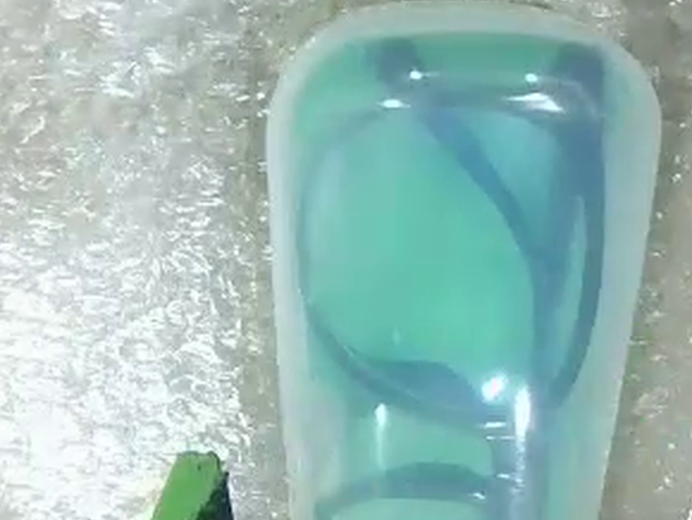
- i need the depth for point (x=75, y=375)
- Roughly 6.8 in
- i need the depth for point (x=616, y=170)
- Roughly 5.1 in
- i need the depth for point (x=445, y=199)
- Roughly 5.3 in
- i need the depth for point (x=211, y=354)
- Roughly 6.7 in
